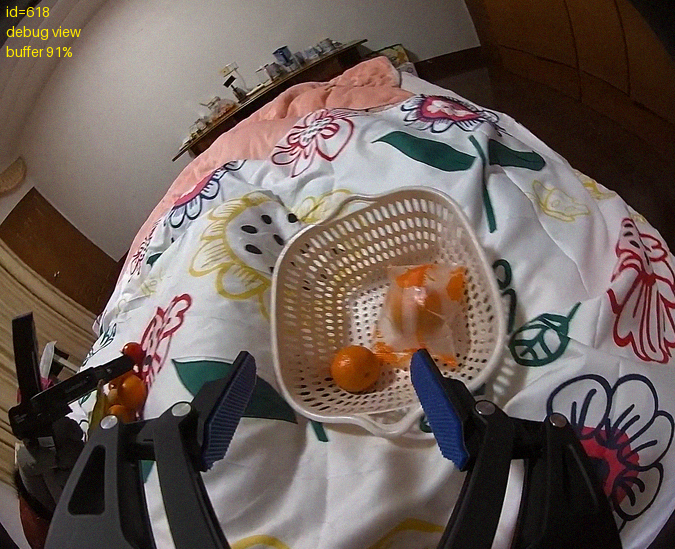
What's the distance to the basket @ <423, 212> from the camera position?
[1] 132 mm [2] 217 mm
[2] 217 mm
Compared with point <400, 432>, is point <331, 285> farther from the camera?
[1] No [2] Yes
[2] Yes
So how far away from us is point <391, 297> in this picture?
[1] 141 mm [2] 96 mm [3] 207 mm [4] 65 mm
[3] 207 mm
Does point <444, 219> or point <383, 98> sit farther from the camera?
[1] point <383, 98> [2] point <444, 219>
[1] point <383, 98>
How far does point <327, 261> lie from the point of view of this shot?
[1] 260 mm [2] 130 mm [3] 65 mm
[1] 260 mm
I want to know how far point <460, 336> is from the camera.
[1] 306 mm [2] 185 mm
[2] 185 mm
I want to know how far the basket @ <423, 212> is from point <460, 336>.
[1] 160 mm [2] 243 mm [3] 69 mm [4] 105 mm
[4] 105 mm
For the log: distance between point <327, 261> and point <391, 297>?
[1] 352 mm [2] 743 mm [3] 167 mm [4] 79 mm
[4] 79 mm
